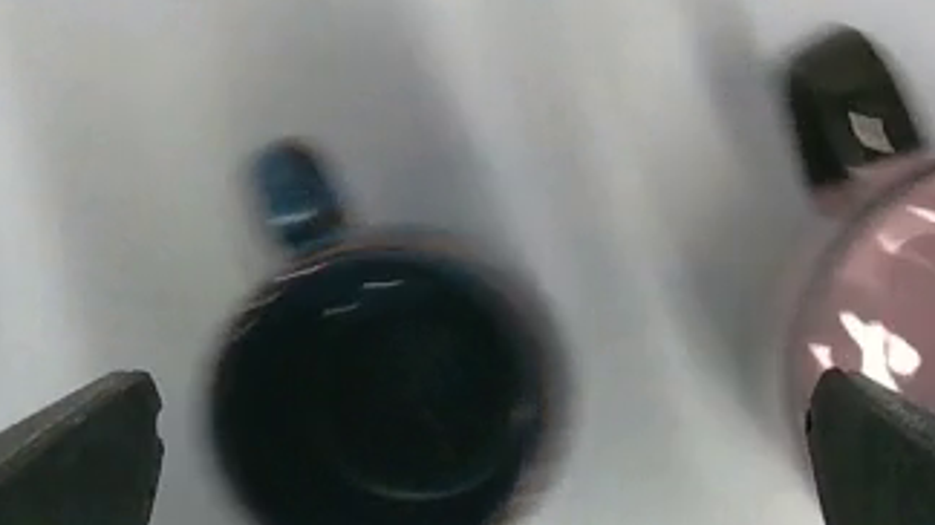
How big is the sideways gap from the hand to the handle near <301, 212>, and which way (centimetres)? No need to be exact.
4 cm to the left
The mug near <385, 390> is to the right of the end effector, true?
no
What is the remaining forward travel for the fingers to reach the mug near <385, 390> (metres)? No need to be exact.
0.08 m
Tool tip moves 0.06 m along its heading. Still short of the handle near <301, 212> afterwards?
yes
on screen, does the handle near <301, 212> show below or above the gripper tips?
above
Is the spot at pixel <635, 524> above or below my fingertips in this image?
below
